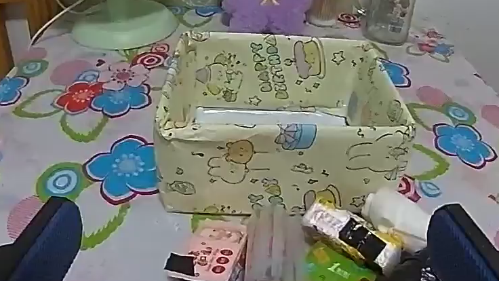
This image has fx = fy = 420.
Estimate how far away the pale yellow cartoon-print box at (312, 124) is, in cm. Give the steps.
Real size ~ 19.4 cm
Edges: (155, 121), (414, 126)
Size in the image = sqrt((414 - 155)**2 + (126 - 121)**2) = 259 px
Depth = focal length * real size / size in the image = 420 * 19.4 / 259 = 31.5 cm
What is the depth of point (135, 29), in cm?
61.6
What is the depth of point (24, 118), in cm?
43.9
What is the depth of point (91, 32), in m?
0.614
